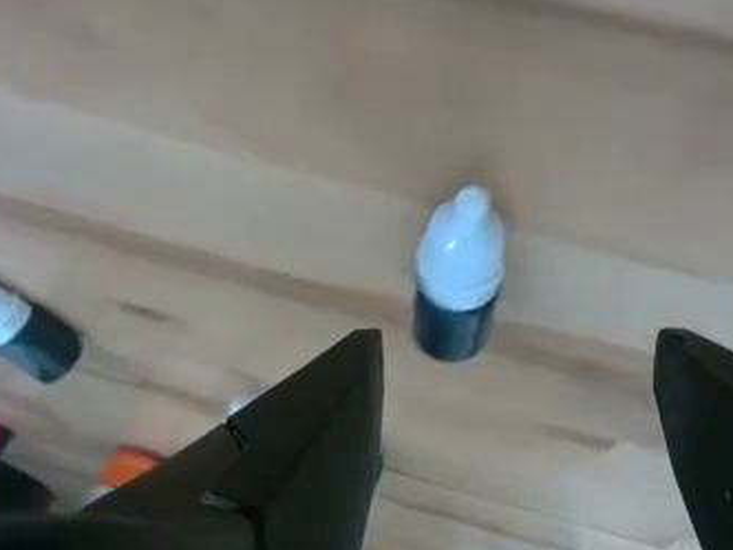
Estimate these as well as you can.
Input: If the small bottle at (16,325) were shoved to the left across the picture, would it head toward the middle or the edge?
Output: the edge
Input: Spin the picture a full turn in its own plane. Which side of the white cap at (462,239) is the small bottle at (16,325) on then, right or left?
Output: left
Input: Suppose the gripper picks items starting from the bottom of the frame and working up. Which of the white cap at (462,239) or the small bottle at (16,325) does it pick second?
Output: the white cap
